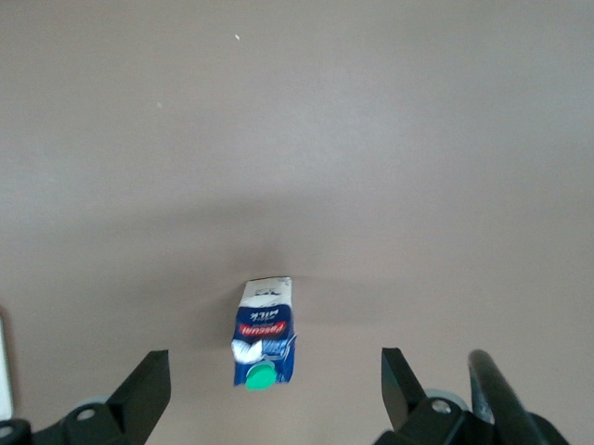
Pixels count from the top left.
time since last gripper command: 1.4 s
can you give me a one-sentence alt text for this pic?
a small blue and white carton with a green cap sits on a plain surface, with dark gripper parts at the bottom edge.
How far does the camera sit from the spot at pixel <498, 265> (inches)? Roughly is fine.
It's 24 inches away.
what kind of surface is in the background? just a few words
a plain, smooth greyish-beige surface
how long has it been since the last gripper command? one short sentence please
it's been 1.4 s since the last gripper command.
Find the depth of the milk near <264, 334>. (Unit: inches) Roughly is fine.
Depth: 14 inches.
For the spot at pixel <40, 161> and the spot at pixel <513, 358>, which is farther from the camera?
Looks like the spot at pixel <513, 358>.
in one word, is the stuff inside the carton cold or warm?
unknown
